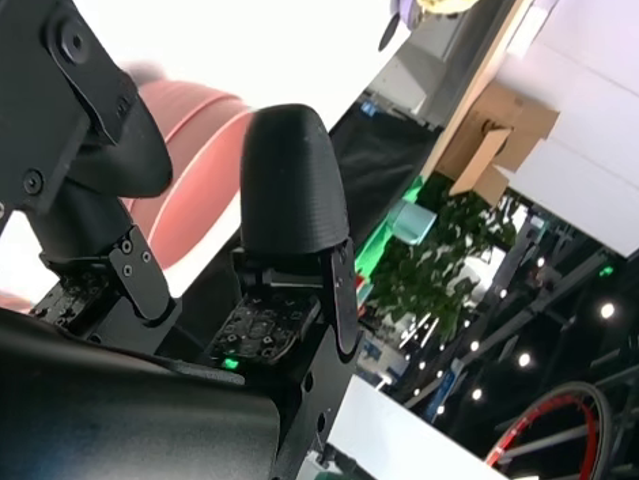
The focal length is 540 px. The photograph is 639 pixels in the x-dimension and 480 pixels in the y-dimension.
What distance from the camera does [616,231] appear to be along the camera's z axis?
266.7cm

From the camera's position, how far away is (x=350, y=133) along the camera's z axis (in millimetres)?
1181

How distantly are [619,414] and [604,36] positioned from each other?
3328mm

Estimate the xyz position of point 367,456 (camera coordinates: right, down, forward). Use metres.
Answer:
(0.181, 0.813, 1.983)

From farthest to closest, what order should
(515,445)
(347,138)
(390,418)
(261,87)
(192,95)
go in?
(515,445)
(390,418)
(347,138)
(261,87)
(192,95)

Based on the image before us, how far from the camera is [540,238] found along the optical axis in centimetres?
568.3

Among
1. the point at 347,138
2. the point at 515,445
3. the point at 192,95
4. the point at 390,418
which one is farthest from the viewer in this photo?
the point at 515,445

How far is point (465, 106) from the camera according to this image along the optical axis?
7.040 ft

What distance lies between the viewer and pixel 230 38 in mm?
411

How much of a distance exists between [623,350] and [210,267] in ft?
14.924

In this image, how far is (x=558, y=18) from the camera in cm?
207.6

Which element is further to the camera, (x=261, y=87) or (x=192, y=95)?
(x=261, y=87)

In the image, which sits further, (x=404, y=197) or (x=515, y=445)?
(x=515, y=445)

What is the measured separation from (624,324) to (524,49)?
3.432 metres

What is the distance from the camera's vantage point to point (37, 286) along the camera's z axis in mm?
357

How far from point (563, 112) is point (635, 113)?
264 mm

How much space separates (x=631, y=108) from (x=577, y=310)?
3.777 m

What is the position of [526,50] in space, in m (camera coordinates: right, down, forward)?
(0.828, -0.756, 2.217)

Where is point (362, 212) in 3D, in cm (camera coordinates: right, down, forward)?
(8.7, -5.5, 111.9)

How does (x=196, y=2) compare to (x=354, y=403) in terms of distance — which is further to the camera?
(x=354, y=403)

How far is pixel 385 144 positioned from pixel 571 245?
502.7 centimetres

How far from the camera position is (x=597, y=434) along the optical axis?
13.890 ft

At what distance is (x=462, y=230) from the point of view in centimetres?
404.9
